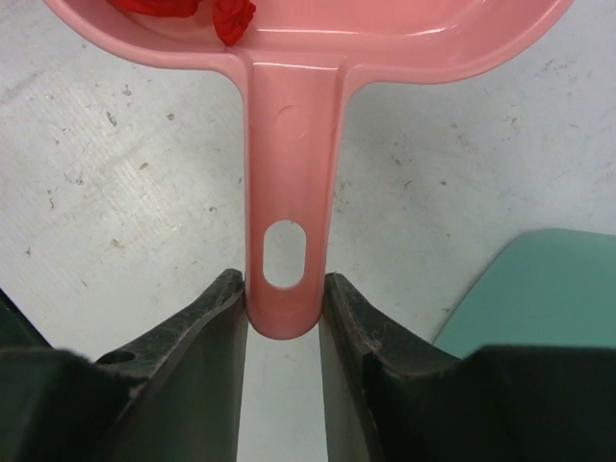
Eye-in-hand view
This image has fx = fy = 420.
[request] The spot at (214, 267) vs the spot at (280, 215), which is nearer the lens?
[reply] the spot at (280, 215)
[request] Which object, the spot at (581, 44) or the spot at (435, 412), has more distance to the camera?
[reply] the spot at (581, 44)
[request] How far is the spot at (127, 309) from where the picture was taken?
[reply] 33.4 cm
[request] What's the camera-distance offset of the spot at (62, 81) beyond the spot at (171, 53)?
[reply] 19.7 cm
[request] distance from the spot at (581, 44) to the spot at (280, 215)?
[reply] 33.9 cm
